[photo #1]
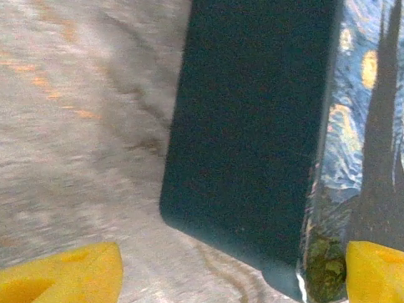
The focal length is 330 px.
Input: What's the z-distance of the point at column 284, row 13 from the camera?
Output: 3.5 in
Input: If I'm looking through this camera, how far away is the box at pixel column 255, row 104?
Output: 3.8 in
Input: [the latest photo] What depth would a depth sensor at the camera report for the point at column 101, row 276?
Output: 3.3 in
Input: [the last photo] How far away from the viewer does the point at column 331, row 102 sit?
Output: 3.1 in
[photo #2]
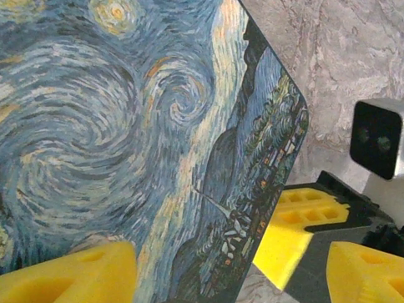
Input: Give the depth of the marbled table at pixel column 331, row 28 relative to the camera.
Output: 12.8 in
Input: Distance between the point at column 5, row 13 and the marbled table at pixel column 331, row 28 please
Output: 12.7 in
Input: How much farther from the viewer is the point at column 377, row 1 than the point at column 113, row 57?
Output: 12.1 in
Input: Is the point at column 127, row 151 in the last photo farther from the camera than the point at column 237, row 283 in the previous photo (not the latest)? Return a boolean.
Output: false
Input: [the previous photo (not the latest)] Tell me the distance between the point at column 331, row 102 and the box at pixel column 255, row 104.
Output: 1.0 in
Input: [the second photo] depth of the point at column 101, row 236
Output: 3.8 in
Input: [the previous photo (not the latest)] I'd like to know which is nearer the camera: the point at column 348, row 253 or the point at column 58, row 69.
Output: the point at column 348, row 253
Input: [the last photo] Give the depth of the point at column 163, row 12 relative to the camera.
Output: 4.1 in
